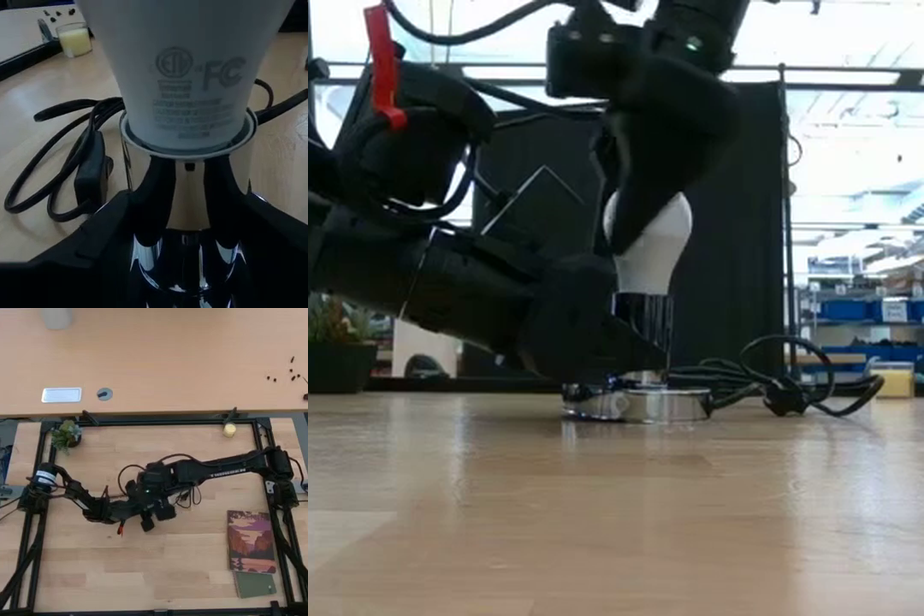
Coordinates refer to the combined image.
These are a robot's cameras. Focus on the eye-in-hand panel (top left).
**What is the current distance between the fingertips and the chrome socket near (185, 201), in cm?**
3

